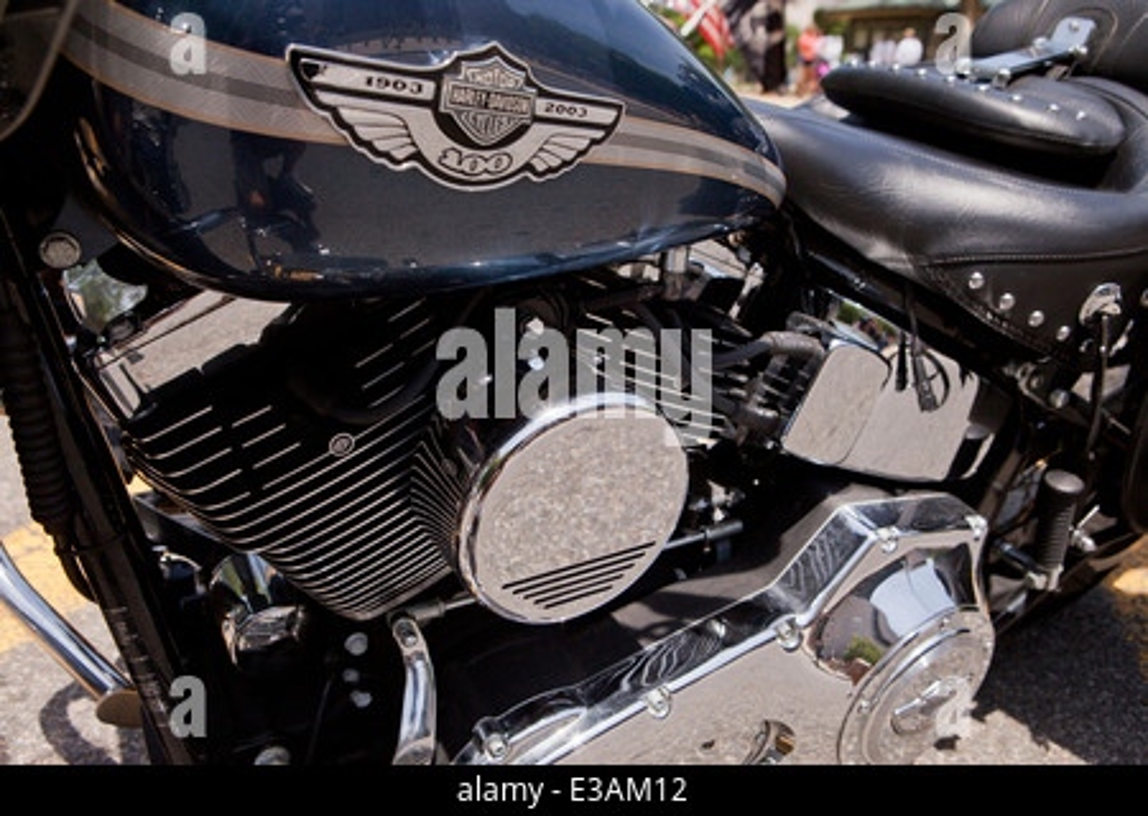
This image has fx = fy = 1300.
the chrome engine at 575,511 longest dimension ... 66 centimeters
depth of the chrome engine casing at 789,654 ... 100 centimeters
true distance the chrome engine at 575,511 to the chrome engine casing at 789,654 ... 24 centimeters
